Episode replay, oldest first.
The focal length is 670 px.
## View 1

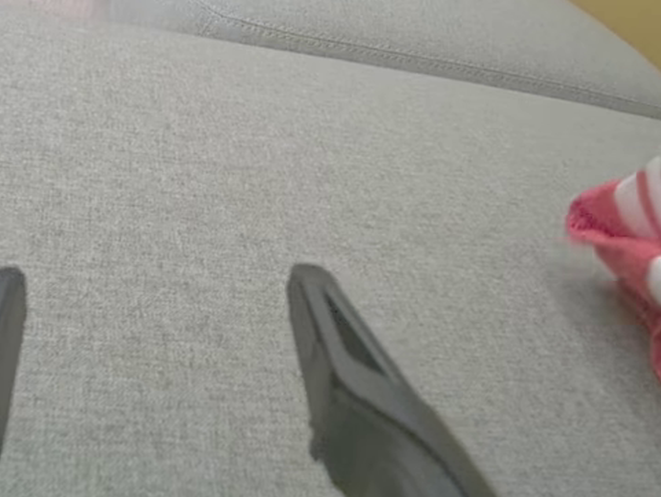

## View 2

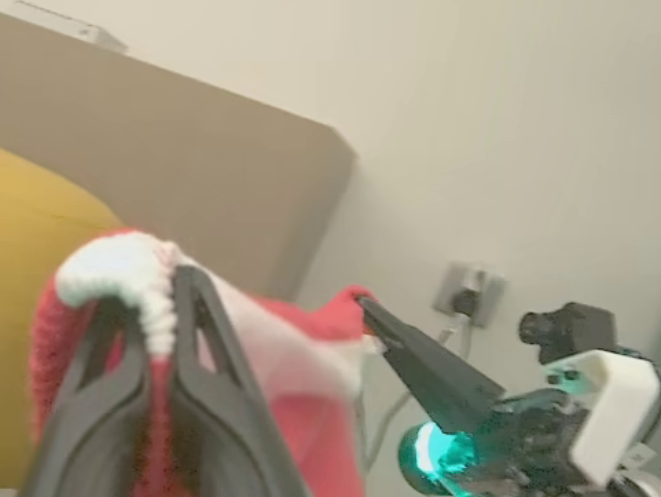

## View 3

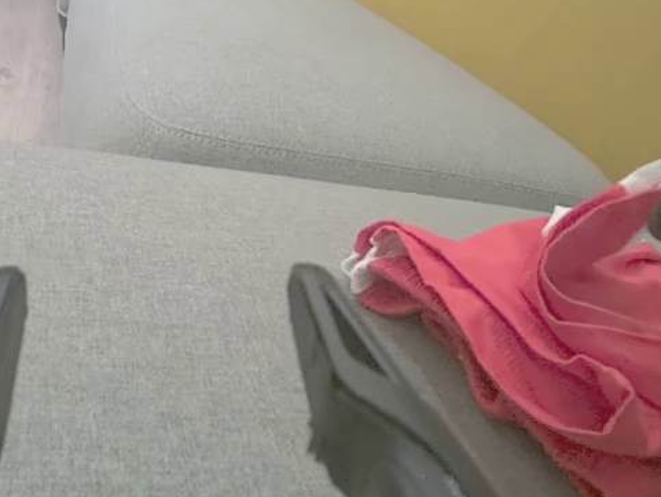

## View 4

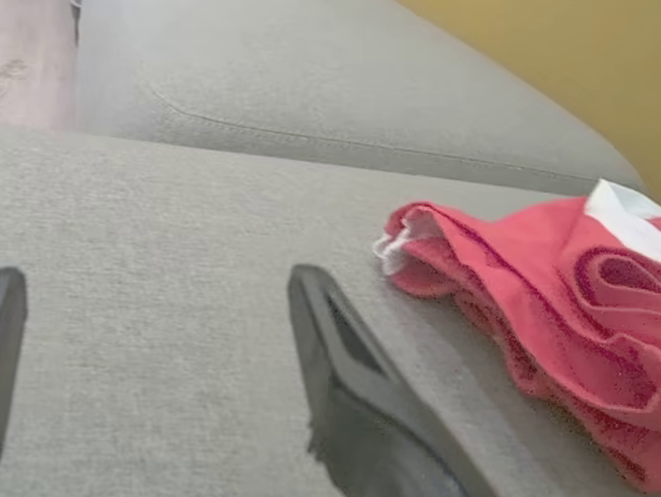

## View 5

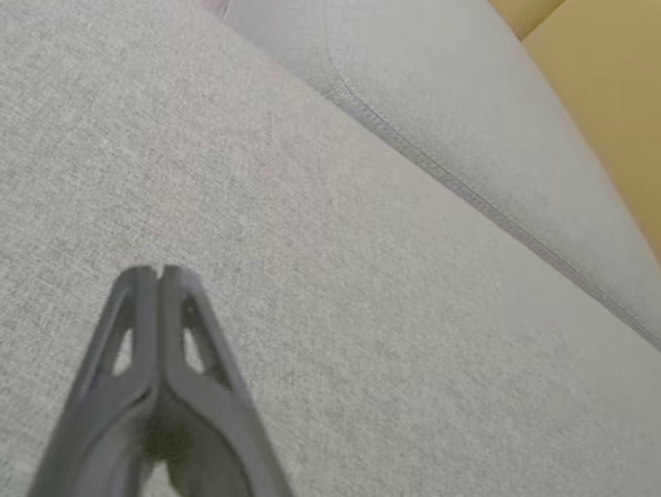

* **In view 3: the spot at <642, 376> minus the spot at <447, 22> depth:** -1001mm
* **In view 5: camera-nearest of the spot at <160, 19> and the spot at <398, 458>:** The spot at <398, 458>
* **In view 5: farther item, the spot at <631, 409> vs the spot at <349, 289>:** The spot at <631, 409>
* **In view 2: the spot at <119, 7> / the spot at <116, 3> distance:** 13mm
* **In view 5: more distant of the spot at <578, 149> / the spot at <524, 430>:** The spot at <578, 149>
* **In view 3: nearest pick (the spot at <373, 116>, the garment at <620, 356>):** The garment at <620, 356>
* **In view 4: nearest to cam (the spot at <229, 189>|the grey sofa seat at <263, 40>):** The spot at <229, 189>
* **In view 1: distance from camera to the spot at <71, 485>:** 143mm
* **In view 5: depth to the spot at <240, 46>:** 376mm
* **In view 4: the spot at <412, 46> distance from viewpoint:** 884mm
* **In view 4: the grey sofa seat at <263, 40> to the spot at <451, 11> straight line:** 634mm
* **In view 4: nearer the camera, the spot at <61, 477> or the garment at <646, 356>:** The spot at <61, 477>
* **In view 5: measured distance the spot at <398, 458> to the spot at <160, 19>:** 227mm
